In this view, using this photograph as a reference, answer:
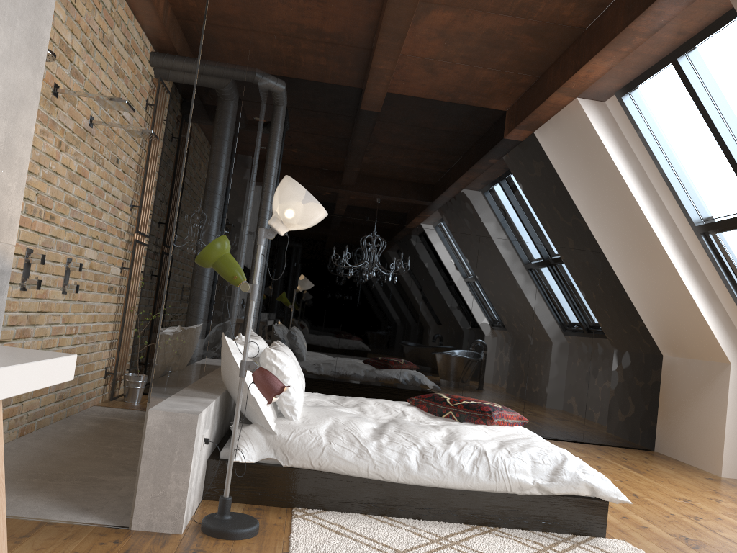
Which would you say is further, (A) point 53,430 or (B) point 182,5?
(B) point 182,5

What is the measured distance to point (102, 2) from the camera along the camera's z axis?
4368 millimetres

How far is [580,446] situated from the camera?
20.8 feet

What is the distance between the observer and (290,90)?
6563 millimetres

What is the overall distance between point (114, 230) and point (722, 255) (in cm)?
508

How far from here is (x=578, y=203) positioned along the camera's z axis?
6.71 m

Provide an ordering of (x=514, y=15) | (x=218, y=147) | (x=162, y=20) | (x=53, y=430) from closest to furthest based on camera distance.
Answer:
(x=218, y=147) → (x=53, y=430) → (x=514, y=15) → (x=162, y=20)

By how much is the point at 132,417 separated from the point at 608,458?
13.7ft

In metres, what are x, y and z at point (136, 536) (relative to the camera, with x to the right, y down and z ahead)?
(-0.93, 1.05, 2.57)

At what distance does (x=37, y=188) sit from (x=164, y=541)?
7.42 feet

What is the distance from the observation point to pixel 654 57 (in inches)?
187

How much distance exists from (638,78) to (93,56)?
4.11 metres

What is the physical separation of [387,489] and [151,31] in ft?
13.8

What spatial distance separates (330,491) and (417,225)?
382cm

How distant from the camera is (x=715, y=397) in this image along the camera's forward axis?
5837mm

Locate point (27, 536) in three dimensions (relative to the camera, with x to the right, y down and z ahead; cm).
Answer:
(-130, 99, 243)

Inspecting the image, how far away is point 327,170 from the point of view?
6.55m

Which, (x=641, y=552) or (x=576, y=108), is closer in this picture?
(x=641, y=552)

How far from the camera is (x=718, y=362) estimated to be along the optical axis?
585 centimetres

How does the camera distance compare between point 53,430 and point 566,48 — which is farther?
point 566,48

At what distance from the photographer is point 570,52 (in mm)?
5098

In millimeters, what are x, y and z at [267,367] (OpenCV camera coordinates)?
(-533, 480, 3362)

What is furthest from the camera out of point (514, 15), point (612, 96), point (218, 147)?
point (612, 96)
